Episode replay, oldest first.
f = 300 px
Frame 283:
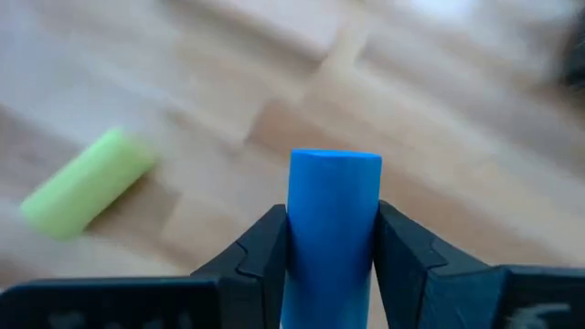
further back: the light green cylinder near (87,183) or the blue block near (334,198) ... the light green cylinder
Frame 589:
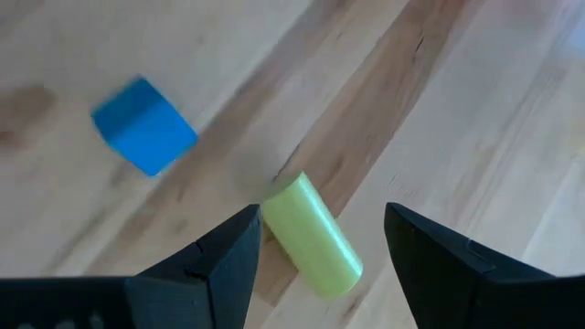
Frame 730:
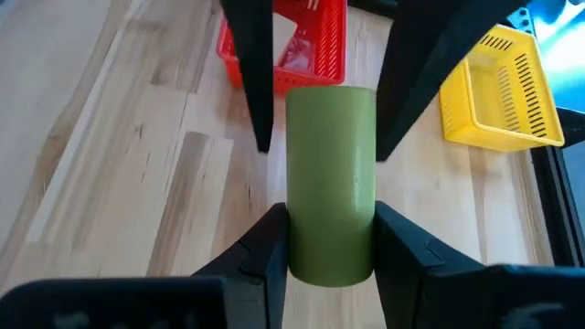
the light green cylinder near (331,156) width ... 28 millimeters
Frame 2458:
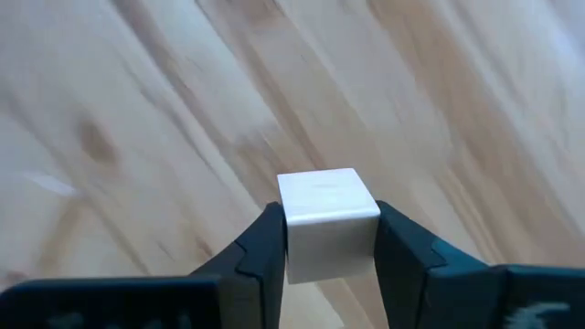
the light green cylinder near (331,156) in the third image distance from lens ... 88 millimeters
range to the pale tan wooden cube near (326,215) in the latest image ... 89 millimeters
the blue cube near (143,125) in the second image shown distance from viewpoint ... 127 millimeters
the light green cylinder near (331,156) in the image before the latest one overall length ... 61 millimeters
